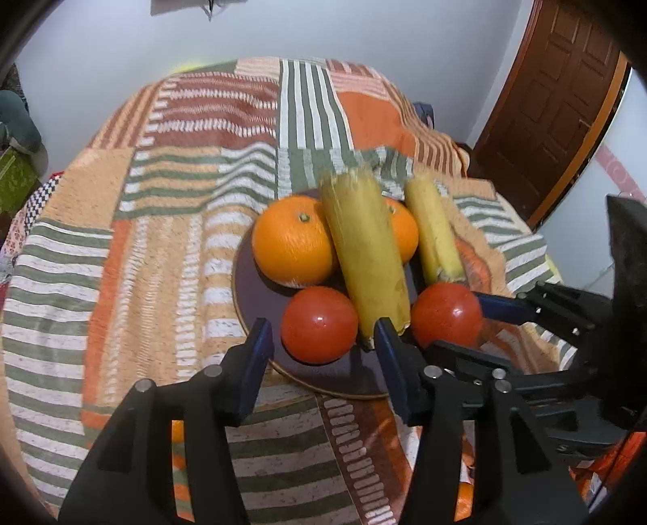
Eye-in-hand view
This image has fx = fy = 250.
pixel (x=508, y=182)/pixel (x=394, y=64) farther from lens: pixel (x=508, y=182)
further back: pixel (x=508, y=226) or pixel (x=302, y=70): pixel (x=302, y=70)
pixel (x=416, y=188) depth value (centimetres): 20.6
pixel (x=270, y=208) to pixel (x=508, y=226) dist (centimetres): 32.0
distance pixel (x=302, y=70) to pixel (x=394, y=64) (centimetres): 105.8
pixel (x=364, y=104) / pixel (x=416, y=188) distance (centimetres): 27.2
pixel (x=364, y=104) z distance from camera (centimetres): 37.5
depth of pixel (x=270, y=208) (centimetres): 16.7
